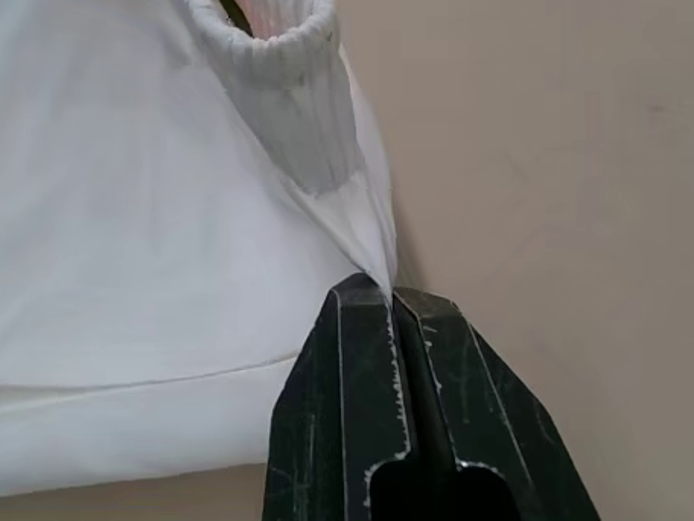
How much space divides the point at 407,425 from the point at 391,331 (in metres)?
0.015

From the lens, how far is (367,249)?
90 millimetres

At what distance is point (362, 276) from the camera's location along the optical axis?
8.8 cm

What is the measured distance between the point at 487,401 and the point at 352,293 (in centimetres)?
2.3

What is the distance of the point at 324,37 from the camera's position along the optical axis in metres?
0.078

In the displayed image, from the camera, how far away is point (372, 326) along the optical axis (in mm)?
73

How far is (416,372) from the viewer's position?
7.0cm

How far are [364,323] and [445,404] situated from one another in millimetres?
15

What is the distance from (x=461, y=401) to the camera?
0.064 meters

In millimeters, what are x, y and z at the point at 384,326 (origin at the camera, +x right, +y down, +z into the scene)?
(5, 8, 73)

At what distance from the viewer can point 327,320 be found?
74 mm

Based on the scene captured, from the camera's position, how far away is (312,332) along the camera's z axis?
0.073 meters

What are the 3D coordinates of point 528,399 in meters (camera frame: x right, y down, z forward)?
(0.020, 0.015, 0.067)

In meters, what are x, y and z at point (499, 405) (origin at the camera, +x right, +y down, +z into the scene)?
(0.016, 0.016, 0.065)

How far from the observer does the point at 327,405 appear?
0.207 feet
